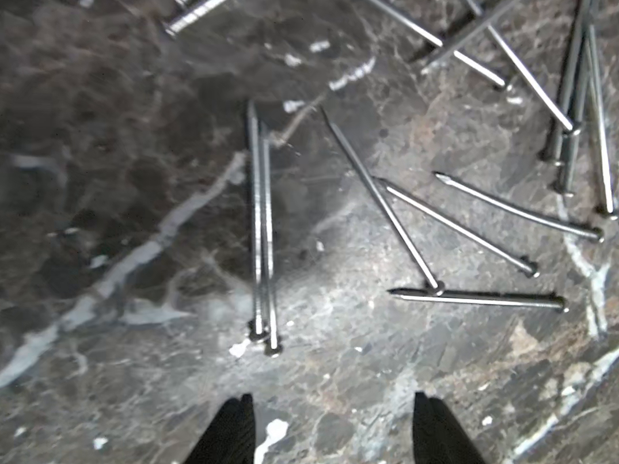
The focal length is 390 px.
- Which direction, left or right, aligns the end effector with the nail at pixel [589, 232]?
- I'm going with right.
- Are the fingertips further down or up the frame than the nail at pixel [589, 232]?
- The fingertips are further down in the frame.
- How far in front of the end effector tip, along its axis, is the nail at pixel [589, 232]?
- The nail at pixel [589, 232]: 0.068 meters.
